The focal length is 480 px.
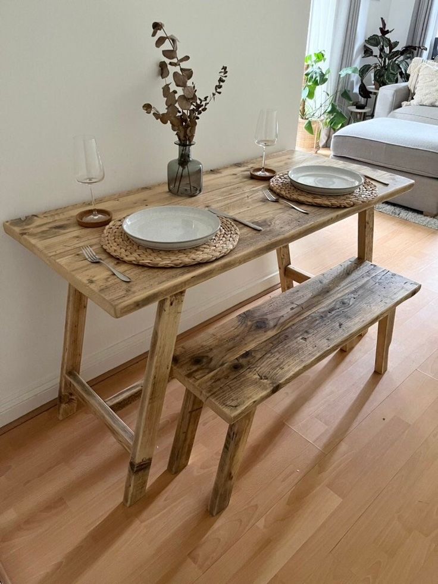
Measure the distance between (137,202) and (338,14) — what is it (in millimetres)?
4078

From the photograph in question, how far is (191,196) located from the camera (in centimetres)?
157

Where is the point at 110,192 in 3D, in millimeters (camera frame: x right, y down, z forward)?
(-367, -336, 1611)

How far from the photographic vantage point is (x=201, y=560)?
4.23ft

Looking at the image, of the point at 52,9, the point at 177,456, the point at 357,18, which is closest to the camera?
the point at 52,9

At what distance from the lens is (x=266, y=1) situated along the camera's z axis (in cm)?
178

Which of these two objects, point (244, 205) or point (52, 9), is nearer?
point (52, 9)

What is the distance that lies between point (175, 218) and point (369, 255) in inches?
39.7

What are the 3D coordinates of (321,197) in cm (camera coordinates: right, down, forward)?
(34, -31, 157)

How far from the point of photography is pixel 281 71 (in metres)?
1.98

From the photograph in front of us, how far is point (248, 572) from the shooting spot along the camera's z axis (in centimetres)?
127

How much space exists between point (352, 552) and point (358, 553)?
18 mm

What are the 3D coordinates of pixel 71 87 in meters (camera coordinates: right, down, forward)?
(-0.43, -0.59, 1.37)

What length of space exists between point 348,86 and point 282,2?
11.7ft

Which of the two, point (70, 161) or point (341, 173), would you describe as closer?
point (70, 161)

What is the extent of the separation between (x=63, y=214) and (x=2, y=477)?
2.76 ft

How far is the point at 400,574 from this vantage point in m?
1.28

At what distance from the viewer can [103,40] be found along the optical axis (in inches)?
54.5

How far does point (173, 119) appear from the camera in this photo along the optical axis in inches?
55.7

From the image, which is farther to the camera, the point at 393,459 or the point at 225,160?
the point at 225,160

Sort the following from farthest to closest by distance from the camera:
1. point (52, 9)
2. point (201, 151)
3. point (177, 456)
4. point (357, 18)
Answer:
1. point (357, 18)
2. point (201, 151)
3. point (177, 456)
4. point (52, 9)

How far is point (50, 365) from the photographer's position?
171cm

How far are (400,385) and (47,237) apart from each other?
145 centimetres
